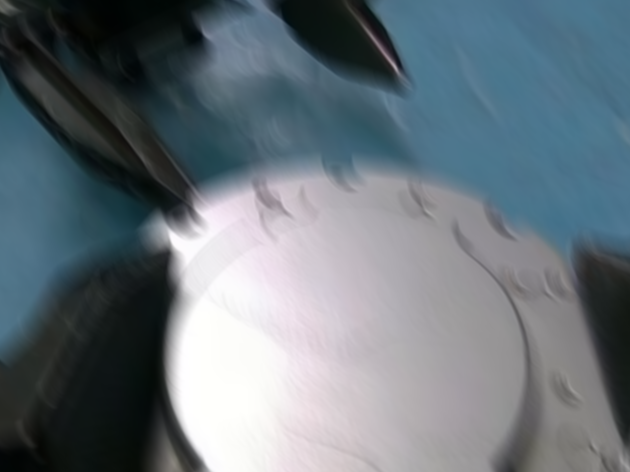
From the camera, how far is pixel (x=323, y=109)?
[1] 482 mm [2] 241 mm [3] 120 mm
[2]
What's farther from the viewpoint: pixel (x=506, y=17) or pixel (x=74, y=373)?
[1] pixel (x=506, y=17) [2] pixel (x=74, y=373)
[1]
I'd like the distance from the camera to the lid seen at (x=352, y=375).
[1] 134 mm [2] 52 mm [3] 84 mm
[3]
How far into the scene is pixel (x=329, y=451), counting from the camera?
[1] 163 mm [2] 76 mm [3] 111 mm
[2]
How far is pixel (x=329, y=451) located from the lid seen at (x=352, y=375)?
11 mm.
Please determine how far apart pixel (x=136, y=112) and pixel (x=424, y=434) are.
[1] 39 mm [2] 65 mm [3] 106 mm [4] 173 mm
[3]
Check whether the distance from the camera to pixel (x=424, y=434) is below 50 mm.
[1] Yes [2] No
[2]
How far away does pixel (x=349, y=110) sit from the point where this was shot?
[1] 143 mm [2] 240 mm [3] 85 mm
[2]
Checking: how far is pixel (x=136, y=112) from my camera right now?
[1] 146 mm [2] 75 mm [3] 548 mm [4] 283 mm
[1]
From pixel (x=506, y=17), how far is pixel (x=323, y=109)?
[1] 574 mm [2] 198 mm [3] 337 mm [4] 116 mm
[4]
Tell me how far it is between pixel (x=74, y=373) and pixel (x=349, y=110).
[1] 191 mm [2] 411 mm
[1]
